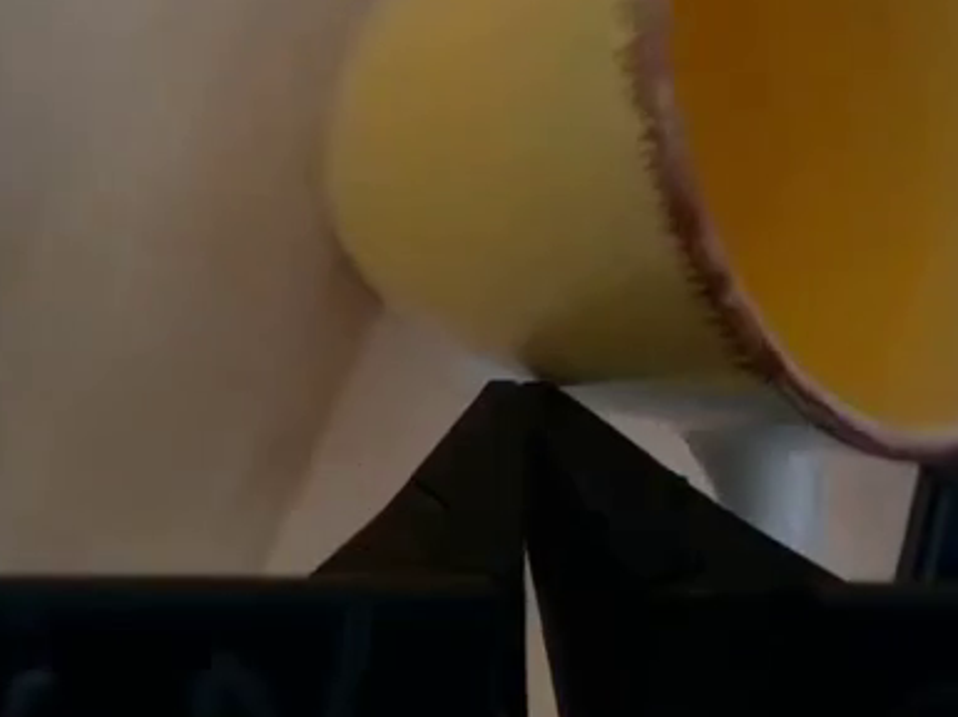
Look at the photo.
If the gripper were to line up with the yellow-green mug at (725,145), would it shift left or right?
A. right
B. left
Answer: A. right
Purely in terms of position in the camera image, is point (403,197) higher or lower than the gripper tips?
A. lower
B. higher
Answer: B. higher
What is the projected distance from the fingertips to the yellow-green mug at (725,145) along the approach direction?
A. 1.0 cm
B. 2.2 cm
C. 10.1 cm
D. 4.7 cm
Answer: D. 4.7 cm
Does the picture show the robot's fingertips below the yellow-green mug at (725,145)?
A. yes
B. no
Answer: A. yes
